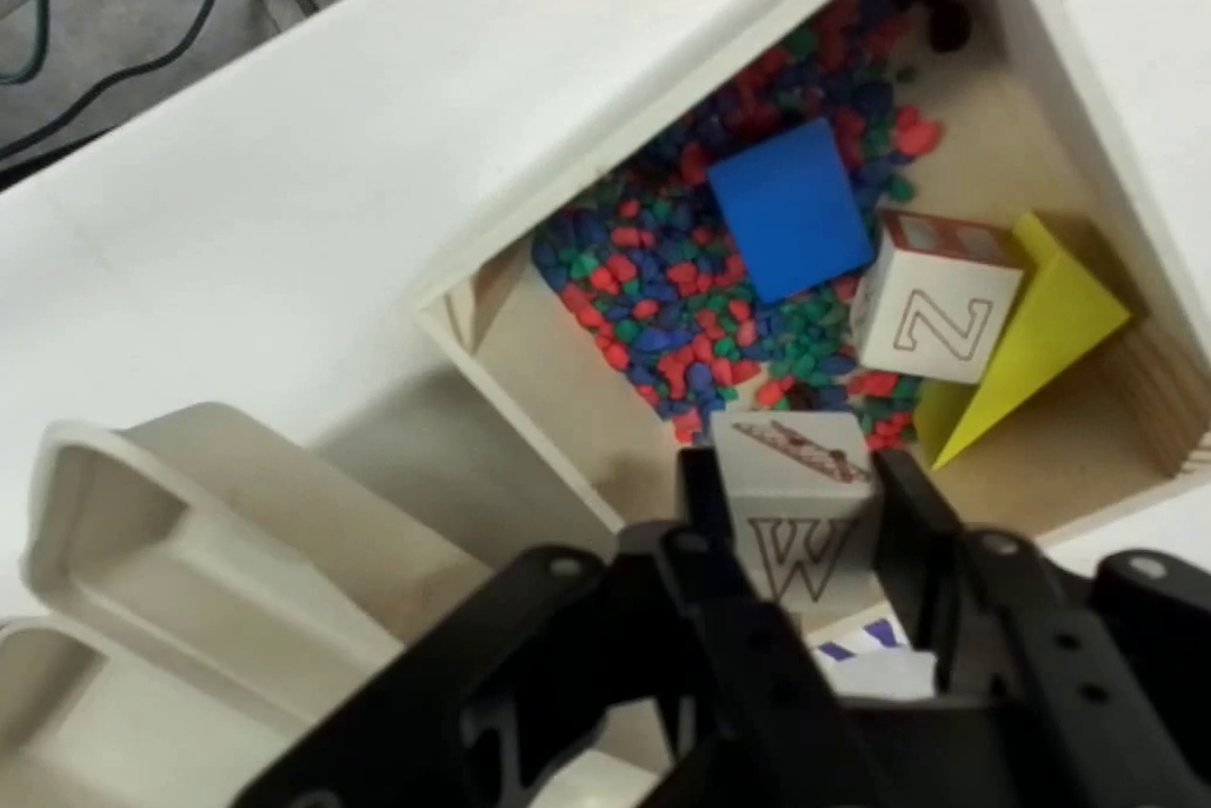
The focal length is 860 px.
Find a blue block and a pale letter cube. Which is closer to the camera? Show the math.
Blue block: pixel (793, 212), depth ≈ 20.0 cm
Pale letter cube: pixel (802, 555), depth ≈ 16.6 cm
Comparison: 16.6 < 20.0
Closer: pale letter cube
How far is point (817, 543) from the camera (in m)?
0.17
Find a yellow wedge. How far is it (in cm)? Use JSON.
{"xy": [1025, 349], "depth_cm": 20.4}
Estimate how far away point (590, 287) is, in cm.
23.6
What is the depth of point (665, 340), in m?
0.24
